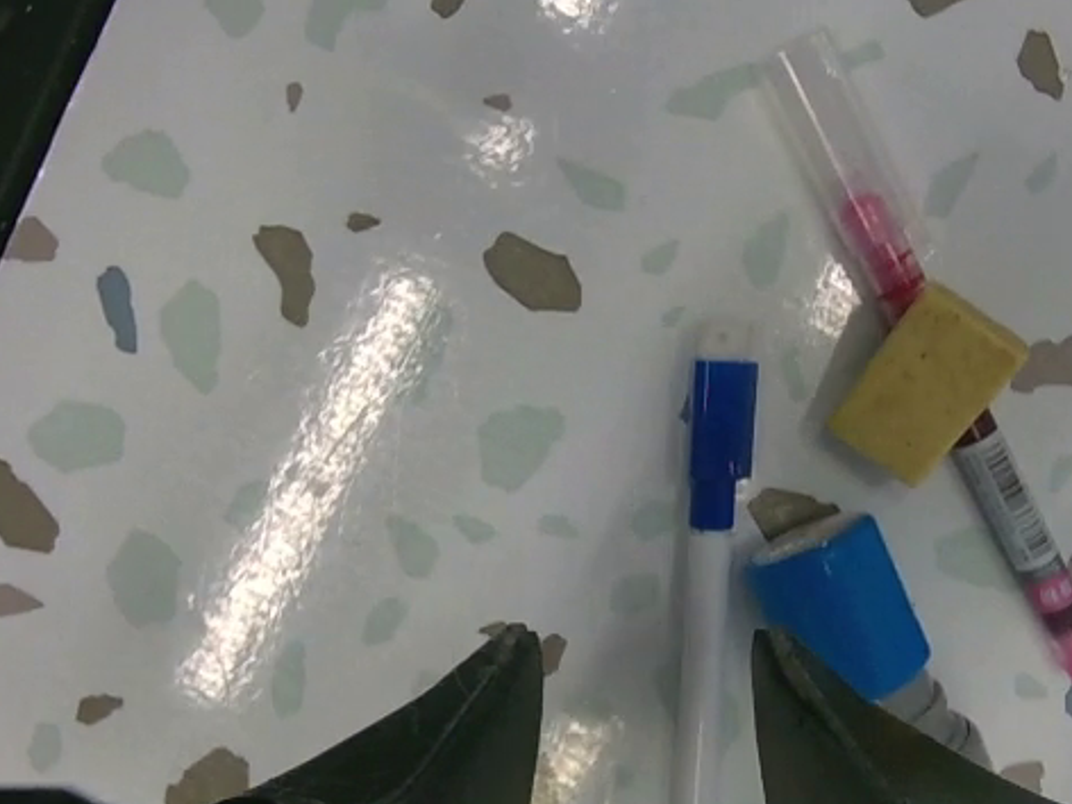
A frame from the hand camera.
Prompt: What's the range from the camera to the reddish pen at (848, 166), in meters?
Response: 0.174 meters from the camera.

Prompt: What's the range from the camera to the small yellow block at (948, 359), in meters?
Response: 0.160 meters from the camera.

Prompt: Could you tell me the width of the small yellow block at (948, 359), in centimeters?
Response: It measures about 2.2 centimeters.

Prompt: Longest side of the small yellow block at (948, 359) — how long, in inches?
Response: Best guess, 1.3 inches.

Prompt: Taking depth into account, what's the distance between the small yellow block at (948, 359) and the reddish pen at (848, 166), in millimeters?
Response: Close to 46 millimeters.

